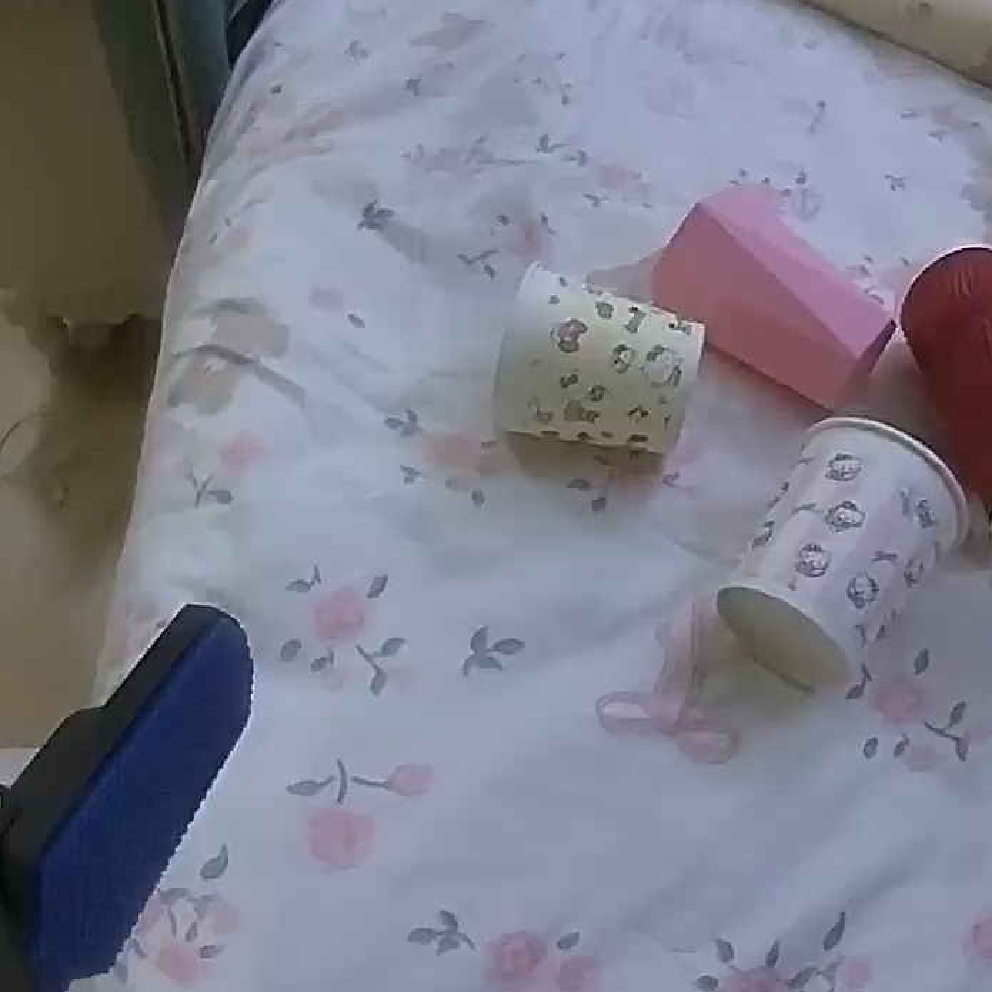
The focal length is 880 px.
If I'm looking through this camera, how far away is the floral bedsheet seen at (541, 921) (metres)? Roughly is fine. 0.22 metres
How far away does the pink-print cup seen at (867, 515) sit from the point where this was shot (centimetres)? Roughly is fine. 27 centimetres
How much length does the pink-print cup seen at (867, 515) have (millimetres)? 90 millimetres
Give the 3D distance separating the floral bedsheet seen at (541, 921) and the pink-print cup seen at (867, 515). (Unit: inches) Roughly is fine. 6 inches
